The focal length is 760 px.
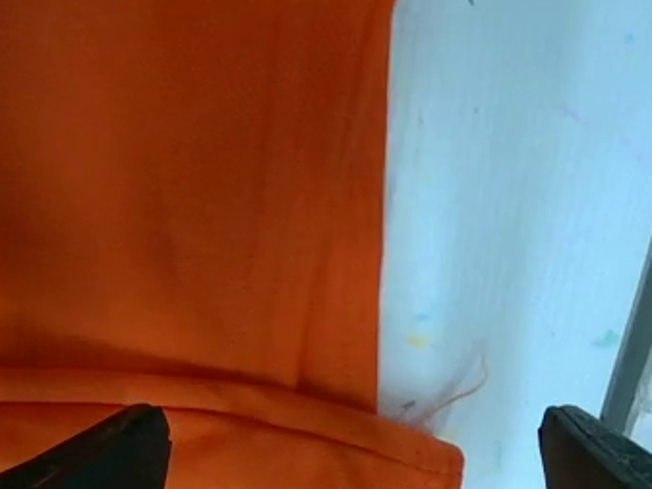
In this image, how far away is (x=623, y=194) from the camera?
203 mm

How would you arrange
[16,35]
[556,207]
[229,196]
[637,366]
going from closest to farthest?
1. [16,35]
2. [229,196]
3. [556,207]
4. [637,366]

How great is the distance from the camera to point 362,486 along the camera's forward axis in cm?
19.6

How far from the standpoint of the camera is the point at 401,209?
19.0 cm

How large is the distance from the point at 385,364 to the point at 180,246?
68 millimetres

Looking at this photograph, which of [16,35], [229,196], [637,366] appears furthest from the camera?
[637,366]

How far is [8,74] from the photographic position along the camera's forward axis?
0.497ft

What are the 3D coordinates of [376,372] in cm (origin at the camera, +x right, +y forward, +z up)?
(1.4, 20.3, -3.5)

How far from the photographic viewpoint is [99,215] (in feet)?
0.545

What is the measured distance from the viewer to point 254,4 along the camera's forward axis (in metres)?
0.153

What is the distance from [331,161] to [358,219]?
0.017 m

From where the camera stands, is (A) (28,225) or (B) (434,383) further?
(B) (434,383)

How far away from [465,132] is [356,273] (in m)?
0.043

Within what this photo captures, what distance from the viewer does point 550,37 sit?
181 mm

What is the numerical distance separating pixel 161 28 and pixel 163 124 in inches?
0.75

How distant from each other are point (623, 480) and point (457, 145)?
108mm

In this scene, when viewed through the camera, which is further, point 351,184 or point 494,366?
point 494,366

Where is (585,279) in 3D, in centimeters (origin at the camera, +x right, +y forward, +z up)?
(7.4, 21.2, -1.0)

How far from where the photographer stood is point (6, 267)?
167 mm

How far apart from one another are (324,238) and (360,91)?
3.5 centimetres

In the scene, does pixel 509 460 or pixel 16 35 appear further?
pixel 509 460

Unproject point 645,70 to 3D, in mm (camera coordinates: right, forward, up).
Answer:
(80, 190, 44)

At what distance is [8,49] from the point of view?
0.493ft
